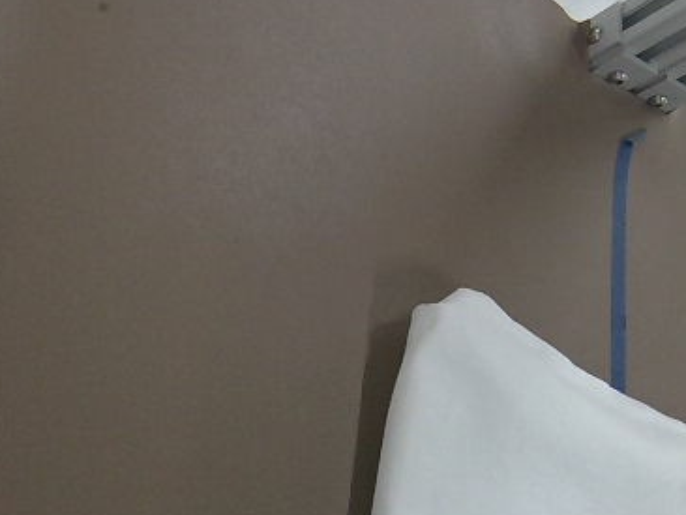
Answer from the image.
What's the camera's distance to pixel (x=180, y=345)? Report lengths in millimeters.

Its depth is about 303 mm.

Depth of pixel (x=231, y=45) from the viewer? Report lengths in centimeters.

I'd say 35.1 cm.

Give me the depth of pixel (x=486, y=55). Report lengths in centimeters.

43.5 cm from the camera.

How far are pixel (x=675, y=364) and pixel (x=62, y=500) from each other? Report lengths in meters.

Around 0.318 m.

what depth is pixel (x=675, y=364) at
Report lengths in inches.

Pixel (x=675, y=364) sits about 17.8 in away.

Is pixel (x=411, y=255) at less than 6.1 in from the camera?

Nope

